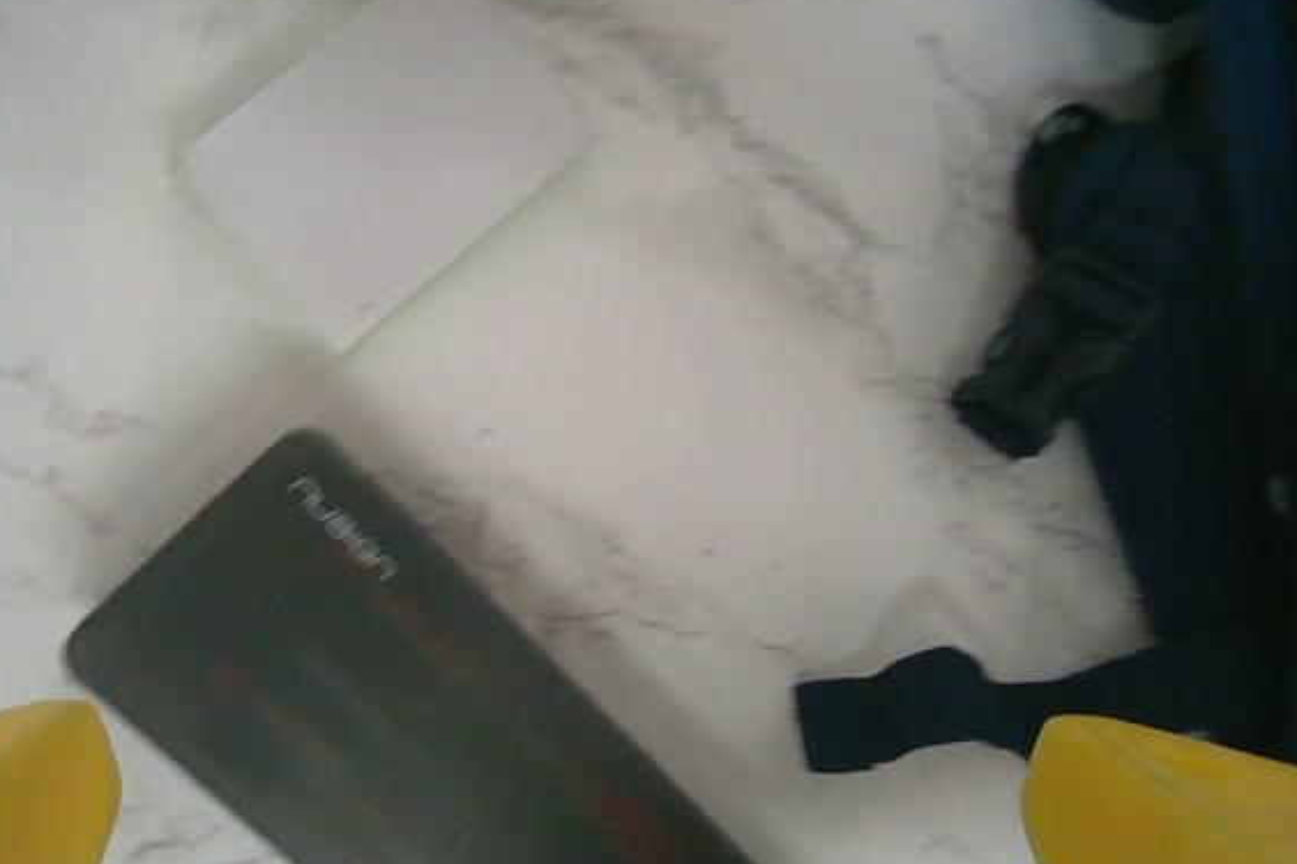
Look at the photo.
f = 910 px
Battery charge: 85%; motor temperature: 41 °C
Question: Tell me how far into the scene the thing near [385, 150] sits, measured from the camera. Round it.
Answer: Looks like 8 in.

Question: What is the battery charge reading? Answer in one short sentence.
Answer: The battery charge is 85%.

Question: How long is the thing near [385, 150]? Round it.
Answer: Best guess, 3 in.

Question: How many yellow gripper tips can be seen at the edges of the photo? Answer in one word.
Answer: Two

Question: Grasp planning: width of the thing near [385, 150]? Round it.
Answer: I'd estimate 2 in.

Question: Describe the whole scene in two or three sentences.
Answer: A dark, flat object with rounded corners and pale lettering lies on a white, marble-patterned surface, with a blank whitish square above it. On the right is dark blue fabric with straps and a black buckle. Yellow gripper tips show at the lower edges, and the picture is slightly blurry.

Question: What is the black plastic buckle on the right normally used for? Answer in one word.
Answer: Fastening

